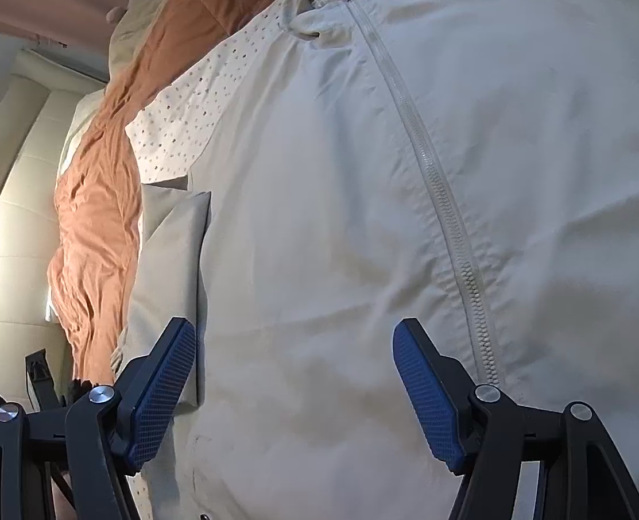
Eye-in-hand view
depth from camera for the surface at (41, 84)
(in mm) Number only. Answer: 1130
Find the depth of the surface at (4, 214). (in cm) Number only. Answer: 87.9
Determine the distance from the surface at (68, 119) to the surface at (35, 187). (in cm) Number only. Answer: 38.4
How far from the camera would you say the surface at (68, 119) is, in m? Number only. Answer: 1.167
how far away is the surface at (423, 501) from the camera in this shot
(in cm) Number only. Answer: 16.3
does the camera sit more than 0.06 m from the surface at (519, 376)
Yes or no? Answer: yes
